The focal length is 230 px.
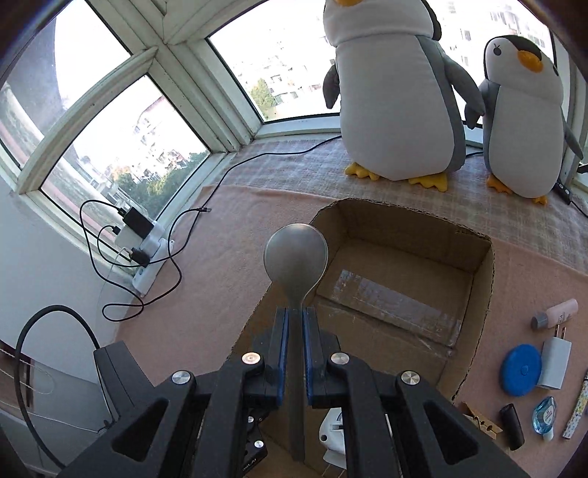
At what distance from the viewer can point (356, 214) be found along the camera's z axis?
0.745 ft

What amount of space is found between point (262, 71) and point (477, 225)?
0.49m

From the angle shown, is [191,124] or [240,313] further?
[191,124]

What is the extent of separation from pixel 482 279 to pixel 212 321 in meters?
0.32

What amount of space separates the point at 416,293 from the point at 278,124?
0.48 m

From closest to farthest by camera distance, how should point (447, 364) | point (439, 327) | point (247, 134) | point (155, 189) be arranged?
point (447, 364), point (439, 327), point (155, 189), point (247, 134)

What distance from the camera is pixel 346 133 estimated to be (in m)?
0.27

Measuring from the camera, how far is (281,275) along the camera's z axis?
0.13 m

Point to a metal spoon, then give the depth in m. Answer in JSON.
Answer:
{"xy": [296, 253], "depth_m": 0.124}

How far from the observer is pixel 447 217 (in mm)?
226

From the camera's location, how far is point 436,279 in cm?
19.3

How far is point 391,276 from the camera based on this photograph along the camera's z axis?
0.22m

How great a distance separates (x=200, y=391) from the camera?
62mm

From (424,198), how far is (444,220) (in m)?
0.11

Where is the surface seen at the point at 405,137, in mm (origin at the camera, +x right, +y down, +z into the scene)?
(130, -138, 218)

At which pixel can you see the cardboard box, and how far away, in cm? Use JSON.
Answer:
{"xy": [481, 294], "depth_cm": 13.1}

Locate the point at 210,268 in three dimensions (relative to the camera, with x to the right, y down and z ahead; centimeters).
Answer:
(-13.6, 2.1, 34.7)

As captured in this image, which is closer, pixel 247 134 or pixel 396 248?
pixel 396 248

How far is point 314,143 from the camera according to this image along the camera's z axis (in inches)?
16.16
